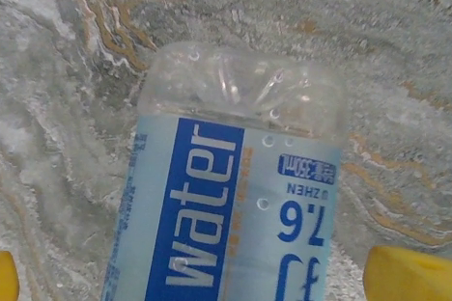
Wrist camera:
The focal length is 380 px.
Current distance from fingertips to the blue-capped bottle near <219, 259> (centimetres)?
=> 1.2 cm
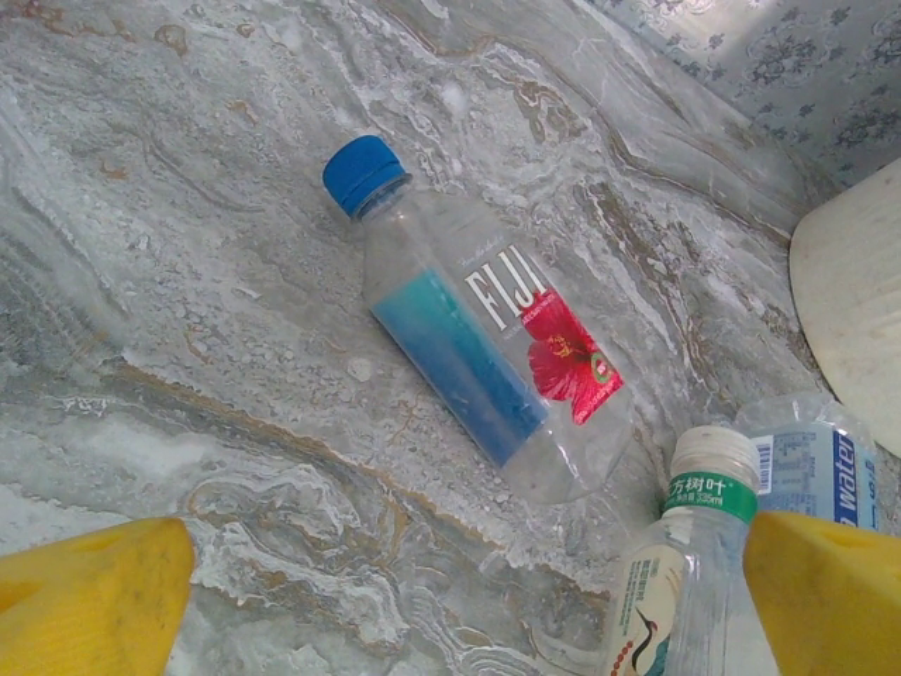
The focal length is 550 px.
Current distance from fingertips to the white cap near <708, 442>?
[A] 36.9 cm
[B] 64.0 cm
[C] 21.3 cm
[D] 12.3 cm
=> [C] 21.3 cm
